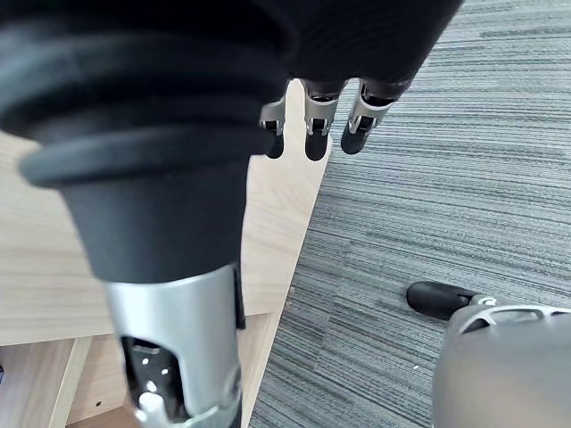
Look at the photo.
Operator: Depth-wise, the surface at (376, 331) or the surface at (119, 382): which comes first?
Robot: The surface at (376, 331).
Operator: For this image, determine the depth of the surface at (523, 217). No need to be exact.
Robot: 19 in.
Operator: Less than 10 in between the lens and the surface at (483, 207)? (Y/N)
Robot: N.
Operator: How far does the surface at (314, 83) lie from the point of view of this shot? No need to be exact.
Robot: 4 in.
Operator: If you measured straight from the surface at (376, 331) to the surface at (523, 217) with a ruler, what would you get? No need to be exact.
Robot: 14 in.
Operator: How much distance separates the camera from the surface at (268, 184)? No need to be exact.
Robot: 18 in.
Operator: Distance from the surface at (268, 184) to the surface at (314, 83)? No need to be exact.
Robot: 14 in.
